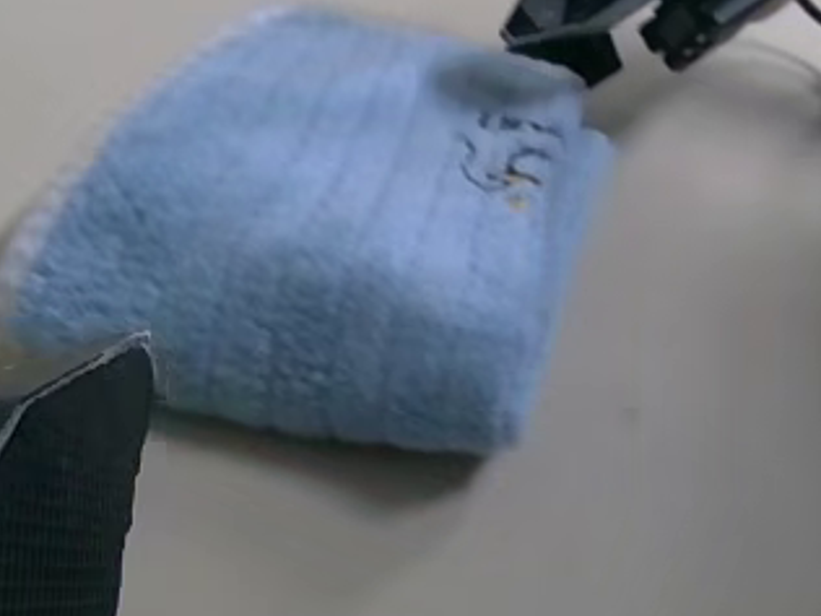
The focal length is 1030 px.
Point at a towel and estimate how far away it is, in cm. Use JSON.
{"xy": [339, 217], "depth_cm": 22.5}
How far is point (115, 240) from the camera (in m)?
0.22
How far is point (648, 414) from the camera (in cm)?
24.1
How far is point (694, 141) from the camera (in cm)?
37.1
